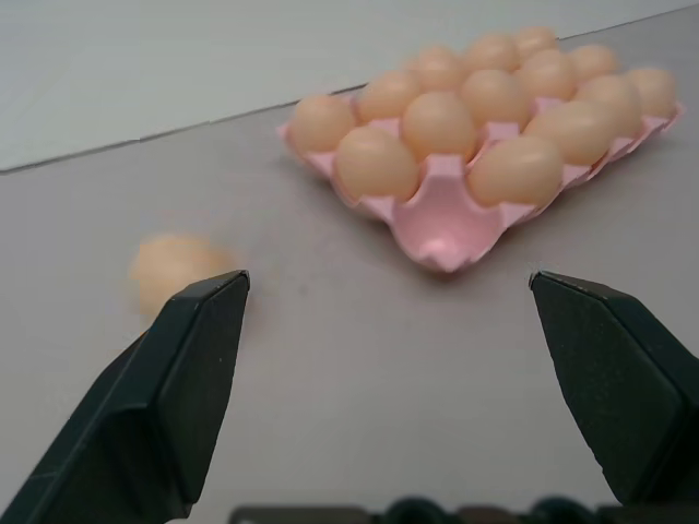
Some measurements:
Tell me which of the loose egg at x=175, y=268 and the carton at x=449, y=230 is more distant from the lens.
Answer:
The carton
How far is the surface at x=525, y=74 from where the picture was taken (inches)?
Answer:
10.3 inches
Give the depth of the surface at x=384, y=322 relative to the camera. Give it in inches.
Answer:
7.3 inches
Checking: how far is the surface at x=362, y=313 from my camera right now (inches)?
Answer:
7.4 inches
The surface at x=428, y=151 is less than 18 inches from camera, true? Reply YES or NO.
Answer:
YES
how far away is the surface at x=341, y=255 from the camera in this shot
Give it in inches.
Answer:
8.4 inches
How much is the distance from the loose egg at x=175, y=268 to the carton at x=449, y=230 (inches)?
Answer:
4.9 inches
Please give distance of the surface at x=362, y=313 from the surface at x=334, y=124. Give it in inches.
Answer:
3.9 inches
